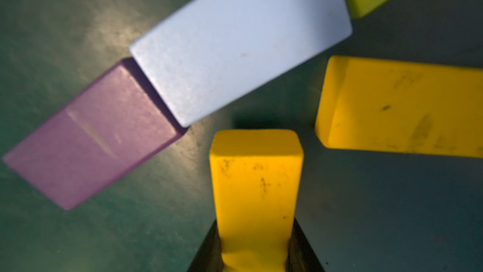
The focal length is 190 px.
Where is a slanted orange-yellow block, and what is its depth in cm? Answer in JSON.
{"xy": [255, 158], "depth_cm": 5.9}
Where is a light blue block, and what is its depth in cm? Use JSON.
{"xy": [271, 16], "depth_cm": 5.3}
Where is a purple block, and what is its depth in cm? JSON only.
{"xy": [117, 124], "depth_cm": 6.4}
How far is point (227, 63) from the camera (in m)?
0.057
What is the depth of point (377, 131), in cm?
6.8
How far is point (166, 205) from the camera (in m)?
0.093
